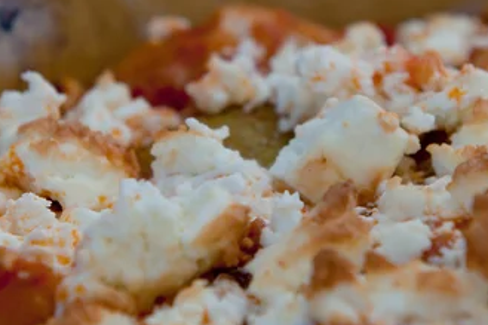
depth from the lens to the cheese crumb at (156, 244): 0.287 metres.
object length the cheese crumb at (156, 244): 0.030 metres.
